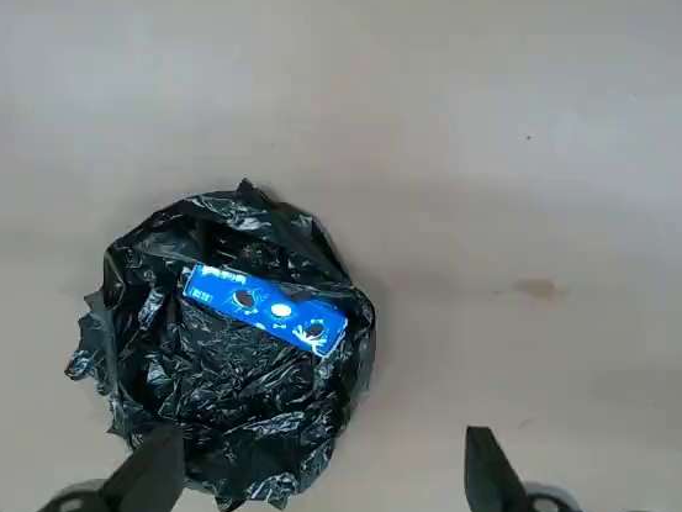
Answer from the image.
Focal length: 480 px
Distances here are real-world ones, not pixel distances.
Kindly provide the distance between point (x=207, y=14) and point (x=199, y=425). Use a full sentence.
Answer:
The direct distance between point (x=207, y=14) and point (x=199, y=425) works out to 478 millimeters.
quick q: point (x=301, y=354) under 1100 millimeters from the cam? (Y/N)
Answer:
Y
Where along the depth axis is point (x=418, y=227), counting from the camera? Use a full sentence.
Answer:
Point (x=418, y=227) appears at a camera distance of 581 millimeters.
How far off is point (x=263, y=425) from whoever took this picture? Use a full sentence.
Answer:
Point (x=263, y=425) appears at a camera distance of 600 millimeters.
Point (x=368, y=258) and point (x=434, y=112): distance? Use a full sentence.
Answer:
The vector from point (x=368, y=258) to point (x=434, y=112) has a length of 185 millimeters.
Need to know if point (x=368, y=258) is further from the camera than point (x=207, y=14). (Y/N)
Answer:
Y
From this vantage point, how far off is point (x=199, y=425)? Use a full sentence.
Answer:
From the lens, point (x=199, y=425) is about 607 millimeters away.
